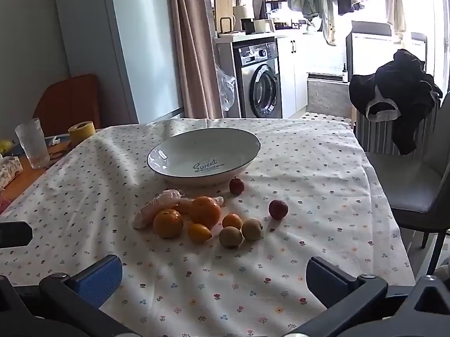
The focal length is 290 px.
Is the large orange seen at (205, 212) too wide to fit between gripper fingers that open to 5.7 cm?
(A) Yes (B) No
B

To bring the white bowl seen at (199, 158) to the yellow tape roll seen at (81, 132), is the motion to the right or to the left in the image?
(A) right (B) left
B

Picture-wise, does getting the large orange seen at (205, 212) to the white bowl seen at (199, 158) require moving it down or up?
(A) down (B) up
B

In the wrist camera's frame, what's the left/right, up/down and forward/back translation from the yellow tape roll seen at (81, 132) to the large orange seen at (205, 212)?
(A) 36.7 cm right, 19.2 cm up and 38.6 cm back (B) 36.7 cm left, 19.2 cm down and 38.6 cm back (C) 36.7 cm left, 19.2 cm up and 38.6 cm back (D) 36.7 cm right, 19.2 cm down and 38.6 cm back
D

